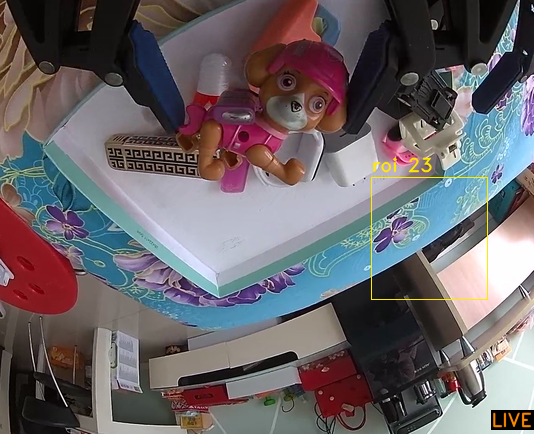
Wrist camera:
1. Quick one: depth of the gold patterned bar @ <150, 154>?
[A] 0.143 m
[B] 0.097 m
[A] 0.143 m
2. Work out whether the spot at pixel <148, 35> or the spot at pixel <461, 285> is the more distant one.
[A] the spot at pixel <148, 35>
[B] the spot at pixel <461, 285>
[B] the spot at pixel <461, 285>
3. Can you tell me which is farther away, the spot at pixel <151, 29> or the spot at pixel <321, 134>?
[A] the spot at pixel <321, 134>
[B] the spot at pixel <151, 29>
[A] the spot at pixel <321, 134>
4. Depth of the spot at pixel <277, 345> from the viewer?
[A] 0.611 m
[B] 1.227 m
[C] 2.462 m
[B] 1.227 m
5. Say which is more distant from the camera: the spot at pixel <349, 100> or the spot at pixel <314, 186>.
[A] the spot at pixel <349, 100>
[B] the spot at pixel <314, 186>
[B] the spot at pixel <314, 186>
